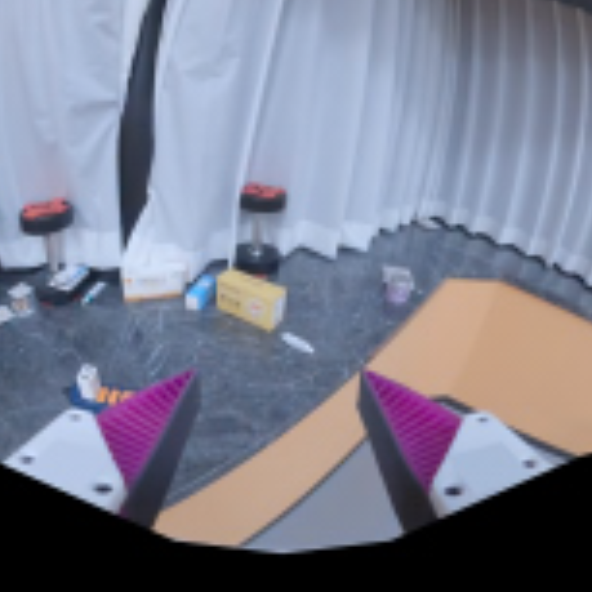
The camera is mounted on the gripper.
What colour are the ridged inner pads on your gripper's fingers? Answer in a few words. Purple-magenta
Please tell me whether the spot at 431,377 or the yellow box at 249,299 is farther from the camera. The spot at 431,377 is more distant.
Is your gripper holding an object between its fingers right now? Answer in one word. No
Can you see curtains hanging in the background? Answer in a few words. Yes, white curtains
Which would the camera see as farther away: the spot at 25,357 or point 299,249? point 299,249
